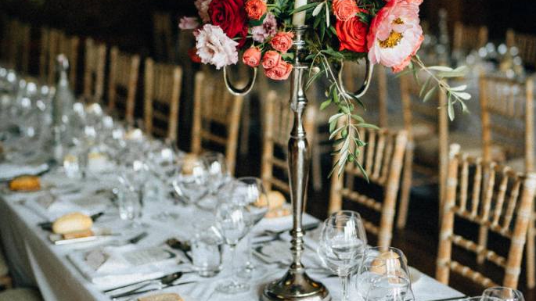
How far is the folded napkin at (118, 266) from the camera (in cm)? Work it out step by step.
Endpoints: (78, 270), (179, 256)
Real size ≈ 27.8 cm
Size in pixels = √((179 − 78)² + (270 − 256)²) = 102 px
Focal length ≈ 840 px
Depth = focal length × real size ÷ size in pixels = 840 × 27.8 ÷ 102 = 228.9 cm
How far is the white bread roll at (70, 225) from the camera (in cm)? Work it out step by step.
Endpoints: (52, 228), (92, 220)
Real size ≈ 12.5 cm
Size in pixels = √((92 − 52)² + (228 − 220)²) = 41 px
Depth = focal length × real size ÷ size in pixels = 840 × 12.5 ÷ 41 = 256.1 cm
